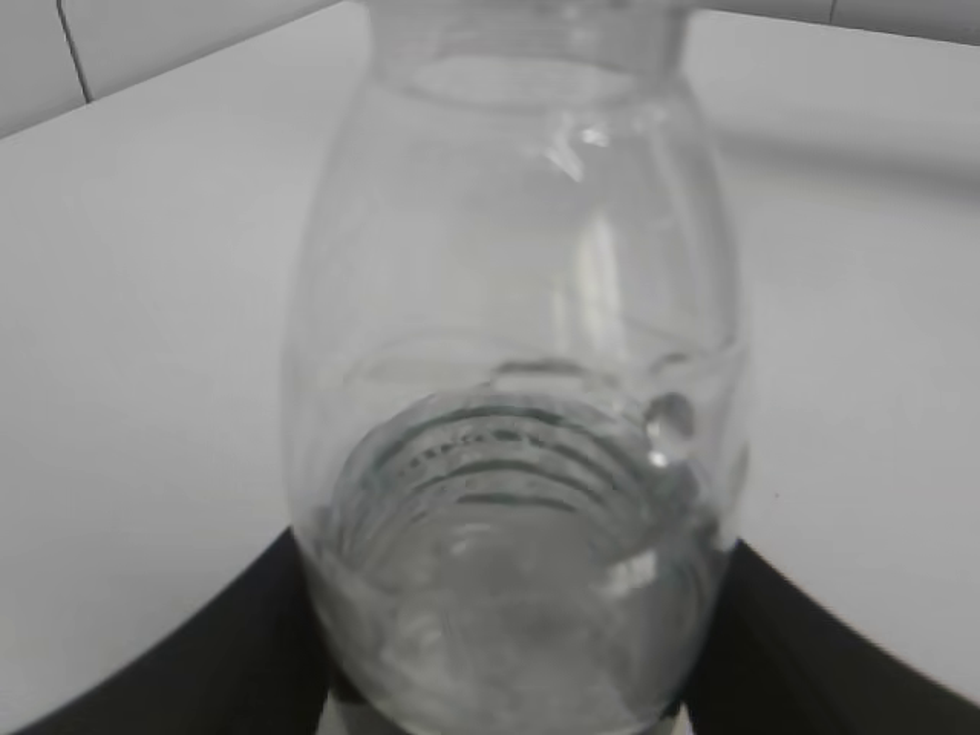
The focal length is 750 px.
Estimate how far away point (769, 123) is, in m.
0.427
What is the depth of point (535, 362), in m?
0.259
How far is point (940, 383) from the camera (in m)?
0.256
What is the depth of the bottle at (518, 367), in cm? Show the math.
True size: about 15.7 cm
Edge pixels: (284, 367), (743, 367)
Apparent size = 743 - 284 = 459 px
Distance from the camera = focal length * true size / apparent size = 750 * 15.7 / 459 = 25.7 cm
